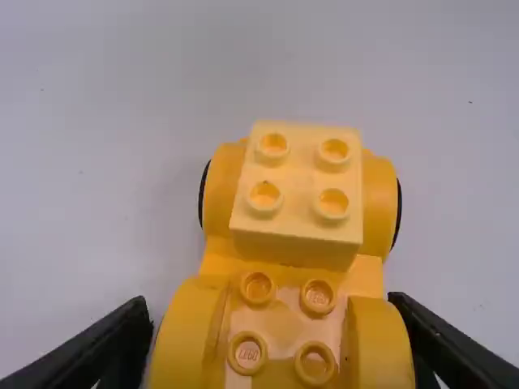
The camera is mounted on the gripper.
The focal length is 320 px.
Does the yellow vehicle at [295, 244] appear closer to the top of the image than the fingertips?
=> Yes.
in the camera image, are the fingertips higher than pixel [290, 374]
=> Yes.
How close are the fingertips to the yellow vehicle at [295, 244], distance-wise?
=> About 3.0 centimeters.
